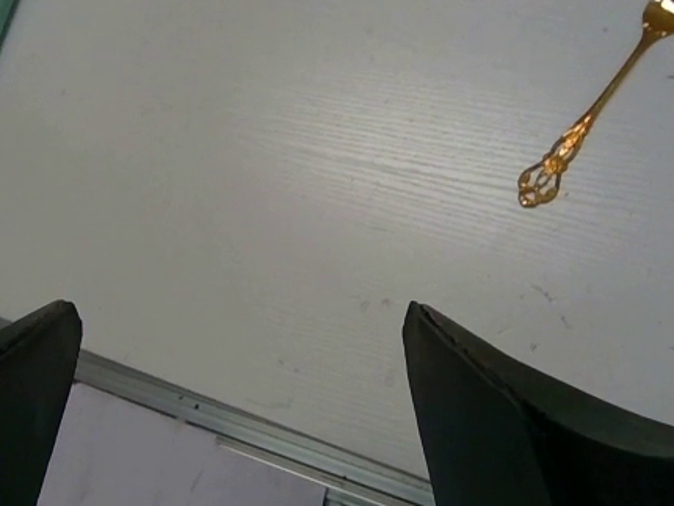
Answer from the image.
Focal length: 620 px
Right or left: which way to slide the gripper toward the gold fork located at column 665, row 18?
right

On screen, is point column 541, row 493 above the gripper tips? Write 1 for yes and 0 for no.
0

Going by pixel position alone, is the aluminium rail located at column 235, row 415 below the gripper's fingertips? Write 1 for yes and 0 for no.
1

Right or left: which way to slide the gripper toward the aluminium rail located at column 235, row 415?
left

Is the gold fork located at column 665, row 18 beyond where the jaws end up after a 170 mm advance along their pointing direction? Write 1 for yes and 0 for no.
1

